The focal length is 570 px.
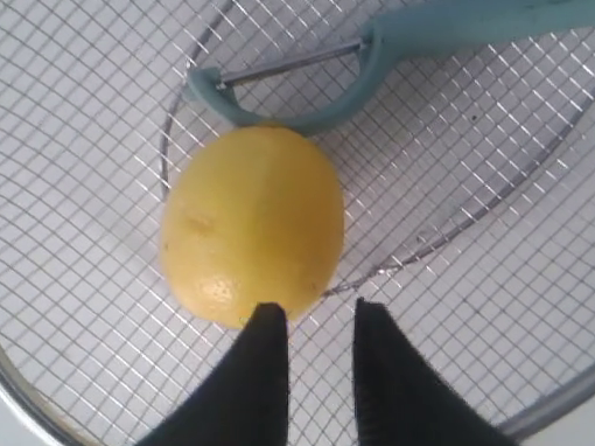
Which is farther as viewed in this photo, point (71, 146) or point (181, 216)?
point (71, 146)

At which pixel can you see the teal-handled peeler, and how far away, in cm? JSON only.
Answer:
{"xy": [501, 9], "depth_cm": 18.5}

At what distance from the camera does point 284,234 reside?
0.512 feet

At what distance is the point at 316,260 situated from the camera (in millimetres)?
164

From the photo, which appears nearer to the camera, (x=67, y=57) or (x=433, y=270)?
(x=67, y=57)

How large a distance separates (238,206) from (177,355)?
0.324 feet

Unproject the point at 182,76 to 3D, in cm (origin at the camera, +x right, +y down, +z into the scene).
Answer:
(-4.1, -5.2, 20.2)

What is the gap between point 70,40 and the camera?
0.191 m

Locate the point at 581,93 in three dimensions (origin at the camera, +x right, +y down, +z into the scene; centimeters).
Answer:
(10.8, -4.9, 21.5)

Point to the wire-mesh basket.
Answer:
(11, 394)

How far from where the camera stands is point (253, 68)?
0.198m

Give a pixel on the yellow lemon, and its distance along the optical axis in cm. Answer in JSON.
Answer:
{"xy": [253, 223], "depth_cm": 15.3}

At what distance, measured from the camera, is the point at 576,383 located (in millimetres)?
170

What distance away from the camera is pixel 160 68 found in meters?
0.201

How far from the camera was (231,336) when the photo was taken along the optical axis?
0.229 m

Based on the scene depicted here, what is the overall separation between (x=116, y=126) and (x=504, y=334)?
0.171m

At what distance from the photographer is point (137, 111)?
0.204 meters

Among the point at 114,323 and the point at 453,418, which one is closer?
the point at 453,418

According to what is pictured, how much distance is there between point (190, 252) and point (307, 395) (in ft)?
0.337

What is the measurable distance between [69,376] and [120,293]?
0.123 ft
